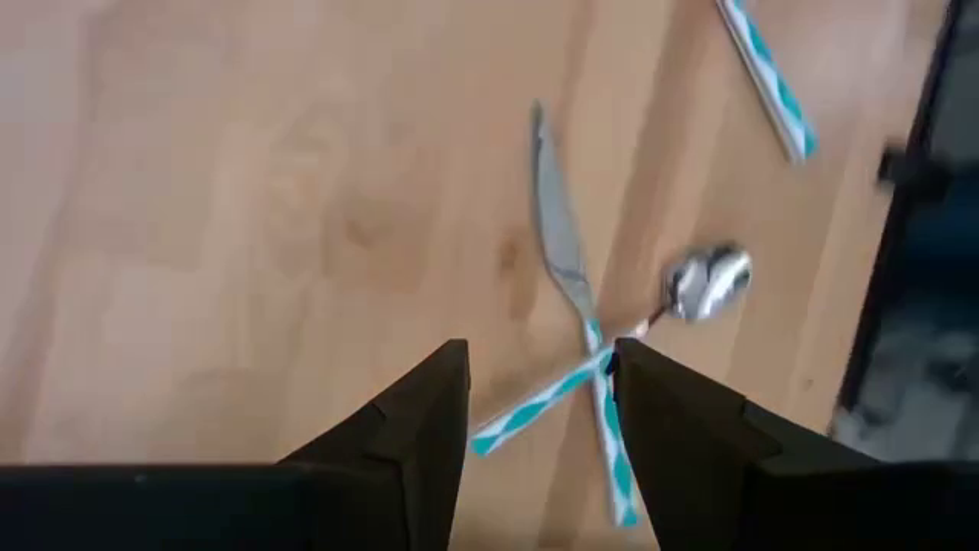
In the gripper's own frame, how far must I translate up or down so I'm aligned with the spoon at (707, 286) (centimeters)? down: 4.1
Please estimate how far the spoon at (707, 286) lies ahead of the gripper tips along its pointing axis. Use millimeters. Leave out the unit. 159
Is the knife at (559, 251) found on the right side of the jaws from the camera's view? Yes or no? yes
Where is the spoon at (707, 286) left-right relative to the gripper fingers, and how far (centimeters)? right: 10.7
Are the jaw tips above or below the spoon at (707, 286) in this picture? below
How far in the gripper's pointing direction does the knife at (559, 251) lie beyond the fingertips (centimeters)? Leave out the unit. 14.3
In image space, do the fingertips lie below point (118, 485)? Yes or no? no
